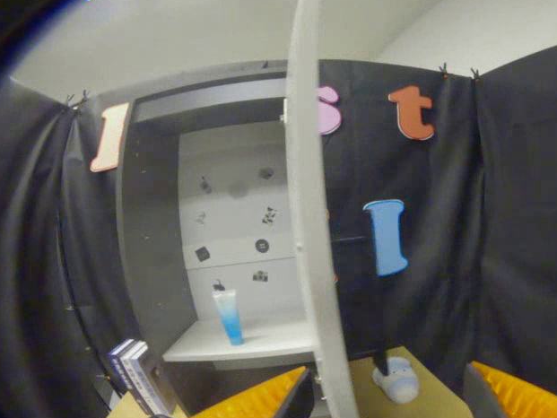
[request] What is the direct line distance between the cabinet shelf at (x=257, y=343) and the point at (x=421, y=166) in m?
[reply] 0.942
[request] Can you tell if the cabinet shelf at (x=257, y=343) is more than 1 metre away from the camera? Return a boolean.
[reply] false
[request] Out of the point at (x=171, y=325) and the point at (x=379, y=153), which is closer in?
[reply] point at (x=171, y=325)
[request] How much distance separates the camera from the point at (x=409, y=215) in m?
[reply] 1.045
